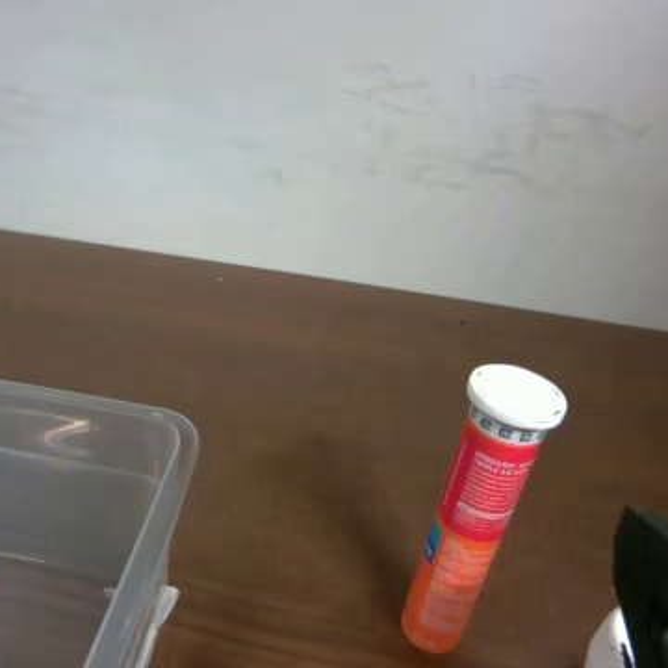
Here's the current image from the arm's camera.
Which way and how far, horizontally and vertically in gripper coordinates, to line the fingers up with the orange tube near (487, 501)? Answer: right: 7.5 cm / down: 7.4 cm
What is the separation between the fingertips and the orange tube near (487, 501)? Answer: 14.5 cm
